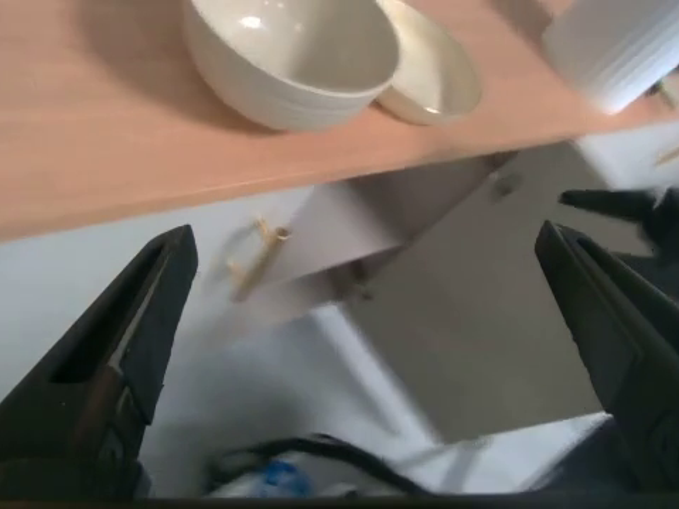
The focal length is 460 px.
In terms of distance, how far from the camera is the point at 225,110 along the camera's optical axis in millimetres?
273

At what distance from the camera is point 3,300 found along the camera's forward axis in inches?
15.01

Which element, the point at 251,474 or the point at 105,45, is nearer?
the point at 105,45

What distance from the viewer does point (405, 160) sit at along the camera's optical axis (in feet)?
1.07

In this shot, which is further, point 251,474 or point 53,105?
point 251,474

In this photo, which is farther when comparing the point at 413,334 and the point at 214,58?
the point at 413,334

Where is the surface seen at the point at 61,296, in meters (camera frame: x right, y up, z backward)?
(-0.255, -0.038, -0.414)

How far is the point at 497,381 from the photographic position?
79.8 cm

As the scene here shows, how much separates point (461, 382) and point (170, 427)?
0.56 metres

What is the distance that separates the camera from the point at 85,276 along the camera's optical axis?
0.40m

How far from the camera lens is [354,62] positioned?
0.32 m

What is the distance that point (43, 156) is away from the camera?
207mm

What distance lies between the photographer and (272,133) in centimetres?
27.9

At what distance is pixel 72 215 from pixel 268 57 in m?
0.18

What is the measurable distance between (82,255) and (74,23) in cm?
18.6

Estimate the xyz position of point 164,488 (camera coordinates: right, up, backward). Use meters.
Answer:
(-0.322, -0.432, -0.830)

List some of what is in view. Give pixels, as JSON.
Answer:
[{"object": "bowl", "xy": [292, 57]}]

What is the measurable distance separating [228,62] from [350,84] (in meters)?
0.10
